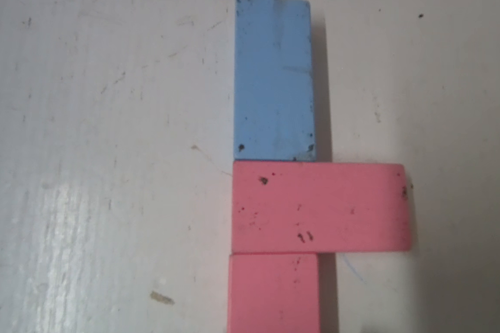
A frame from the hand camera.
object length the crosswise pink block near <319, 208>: 2.3 in
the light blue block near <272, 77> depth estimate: 4.0 in
